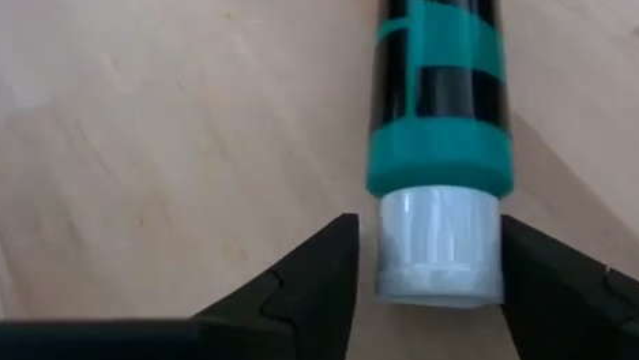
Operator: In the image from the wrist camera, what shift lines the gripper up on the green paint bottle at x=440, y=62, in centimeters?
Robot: right by 0 / up by 4
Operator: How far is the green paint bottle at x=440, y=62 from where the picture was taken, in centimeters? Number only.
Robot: 9
